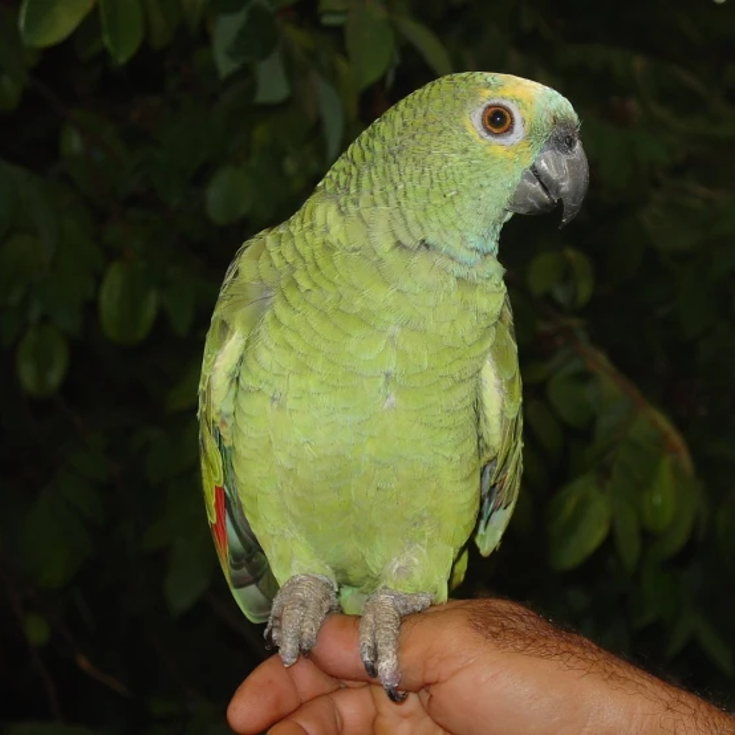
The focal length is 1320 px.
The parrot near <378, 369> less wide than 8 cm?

no

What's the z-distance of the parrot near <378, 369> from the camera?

48.3 cm

